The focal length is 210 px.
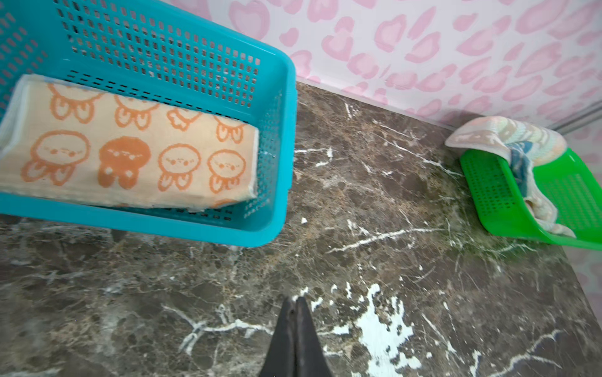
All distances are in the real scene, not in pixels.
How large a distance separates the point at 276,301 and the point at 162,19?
14.41 inches

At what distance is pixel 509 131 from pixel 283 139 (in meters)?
0.577

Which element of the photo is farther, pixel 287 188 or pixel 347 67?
pixel 347 67

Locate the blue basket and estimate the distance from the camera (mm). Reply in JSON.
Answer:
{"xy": [195, 42], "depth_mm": 285}

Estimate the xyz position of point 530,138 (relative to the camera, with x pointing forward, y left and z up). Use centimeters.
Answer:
(51.2, -57.8, 11.3)

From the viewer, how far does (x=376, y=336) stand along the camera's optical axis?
30.4cm

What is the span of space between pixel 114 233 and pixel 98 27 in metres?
0.248

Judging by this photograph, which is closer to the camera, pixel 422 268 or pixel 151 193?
pixel 151 193

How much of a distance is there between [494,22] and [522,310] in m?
0.522

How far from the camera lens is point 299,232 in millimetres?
324

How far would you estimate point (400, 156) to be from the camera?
47.0 centimetres

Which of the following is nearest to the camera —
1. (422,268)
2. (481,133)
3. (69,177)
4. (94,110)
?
(69,177)

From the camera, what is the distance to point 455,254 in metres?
0.415

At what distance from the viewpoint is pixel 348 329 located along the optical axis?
29.4 cm

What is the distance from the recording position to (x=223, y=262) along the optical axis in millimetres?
273

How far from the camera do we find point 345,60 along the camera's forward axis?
1.486 feet

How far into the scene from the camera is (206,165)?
0.269 metres

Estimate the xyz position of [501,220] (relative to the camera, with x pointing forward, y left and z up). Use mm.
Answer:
(428, -424, -62)
